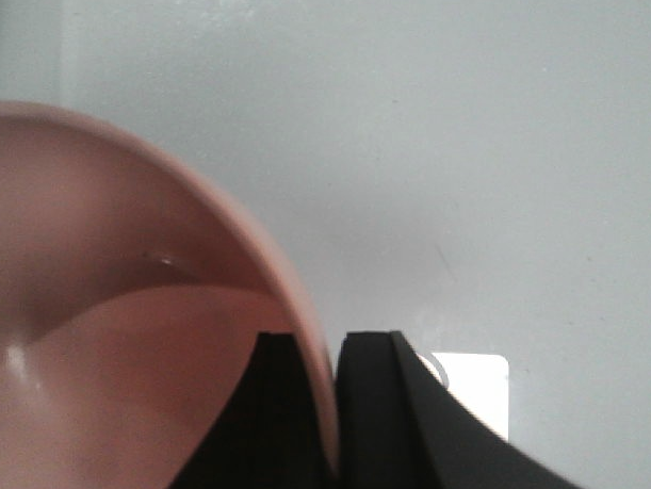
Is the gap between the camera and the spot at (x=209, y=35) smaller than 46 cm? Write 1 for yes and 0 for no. 1
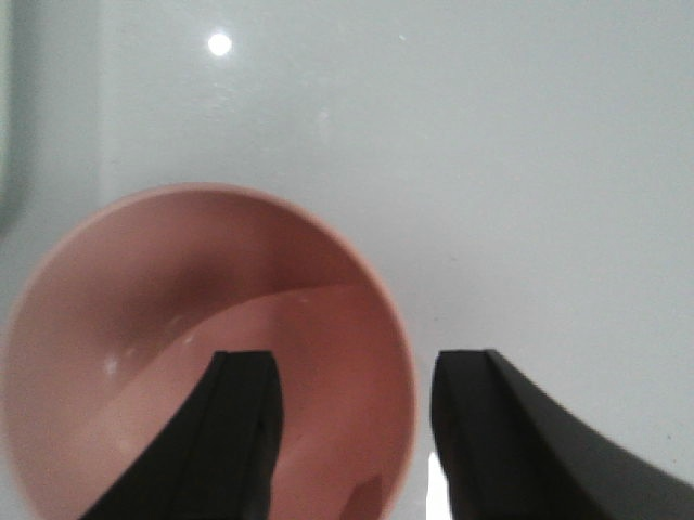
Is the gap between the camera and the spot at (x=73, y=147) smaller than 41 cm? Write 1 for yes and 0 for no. 1
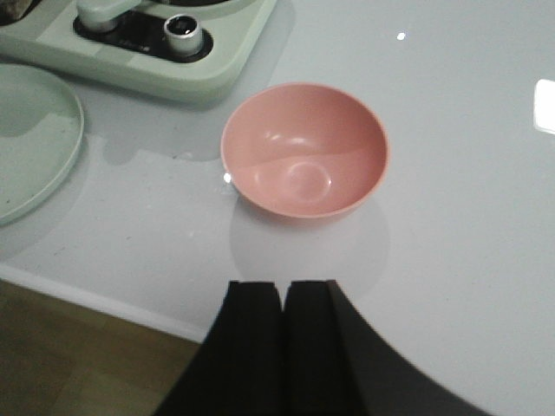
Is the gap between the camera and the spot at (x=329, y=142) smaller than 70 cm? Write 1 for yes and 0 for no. 1
